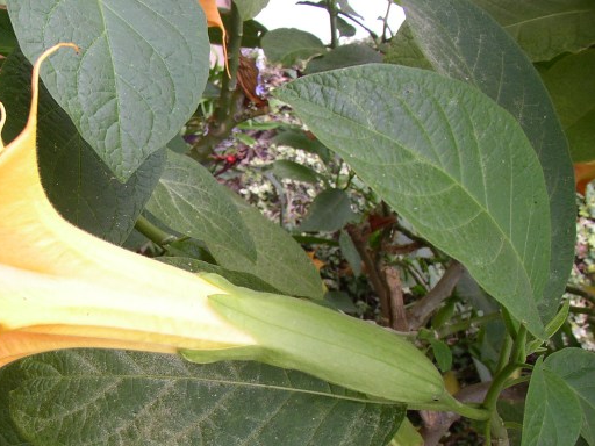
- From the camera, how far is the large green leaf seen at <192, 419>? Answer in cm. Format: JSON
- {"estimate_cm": 55.6}
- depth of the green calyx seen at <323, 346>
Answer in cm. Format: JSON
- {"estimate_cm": 48.5}
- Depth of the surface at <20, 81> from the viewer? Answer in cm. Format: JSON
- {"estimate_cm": 54.9}
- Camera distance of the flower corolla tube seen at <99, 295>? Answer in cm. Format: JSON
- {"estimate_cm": 44.8}
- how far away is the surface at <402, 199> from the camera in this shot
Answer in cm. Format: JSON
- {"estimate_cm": 47.9}
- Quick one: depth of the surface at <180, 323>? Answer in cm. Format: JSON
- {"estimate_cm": 46.7}
